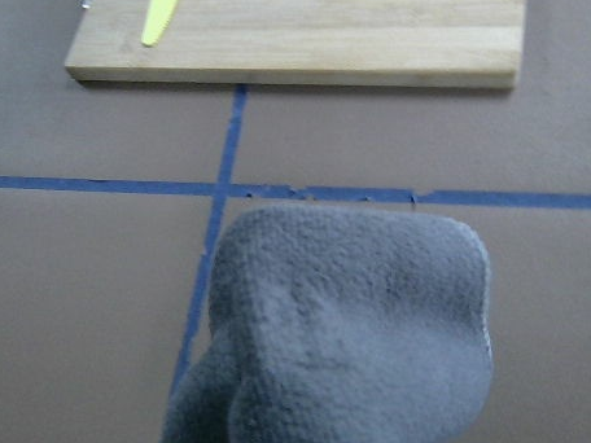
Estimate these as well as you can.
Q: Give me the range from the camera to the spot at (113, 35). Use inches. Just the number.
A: 18.2
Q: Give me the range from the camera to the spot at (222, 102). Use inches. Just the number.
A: 17.1
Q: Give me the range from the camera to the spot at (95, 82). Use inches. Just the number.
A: 18.5
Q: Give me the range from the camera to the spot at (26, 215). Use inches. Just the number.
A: 16.9
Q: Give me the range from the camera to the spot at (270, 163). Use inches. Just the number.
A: 15.9
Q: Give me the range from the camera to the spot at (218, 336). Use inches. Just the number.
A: 6.3
